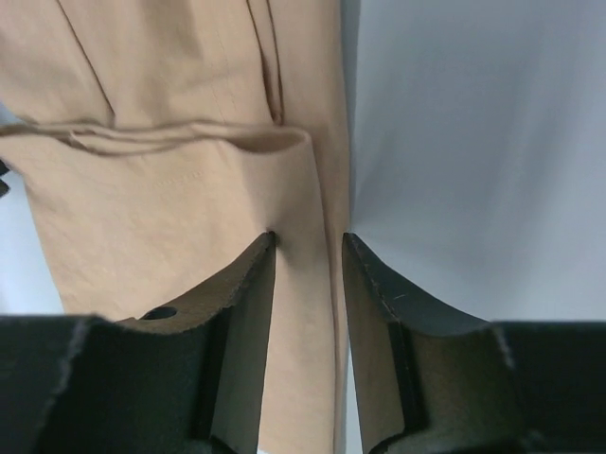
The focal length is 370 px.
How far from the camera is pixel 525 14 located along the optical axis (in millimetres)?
97

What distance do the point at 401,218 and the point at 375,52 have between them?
5.7 cm

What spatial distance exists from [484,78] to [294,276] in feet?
0.332

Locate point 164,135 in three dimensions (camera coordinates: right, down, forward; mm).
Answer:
(-63, -41, 161)

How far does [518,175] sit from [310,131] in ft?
0.222

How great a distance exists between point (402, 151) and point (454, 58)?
0.032 meters

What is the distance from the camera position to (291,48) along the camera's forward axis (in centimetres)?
12.1

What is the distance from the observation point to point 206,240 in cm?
18.6

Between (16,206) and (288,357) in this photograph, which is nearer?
(288,357)

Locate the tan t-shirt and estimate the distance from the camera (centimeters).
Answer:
(171, 199), 18.2 centimeters

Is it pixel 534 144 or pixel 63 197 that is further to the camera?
pixel 63 197

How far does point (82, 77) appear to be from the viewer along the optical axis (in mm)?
173

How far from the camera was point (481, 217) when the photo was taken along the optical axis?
4.78 inches

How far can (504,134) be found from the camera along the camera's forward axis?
11.0 centimetres

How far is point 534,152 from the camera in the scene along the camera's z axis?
10.8 centimetres

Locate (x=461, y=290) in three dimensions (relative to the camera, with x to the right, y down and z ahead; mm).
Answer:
(56, 22, 134)

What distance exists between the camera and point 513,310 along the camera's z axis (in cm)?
12.8

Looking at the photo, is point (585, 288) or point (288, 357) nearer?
point (585, 288)
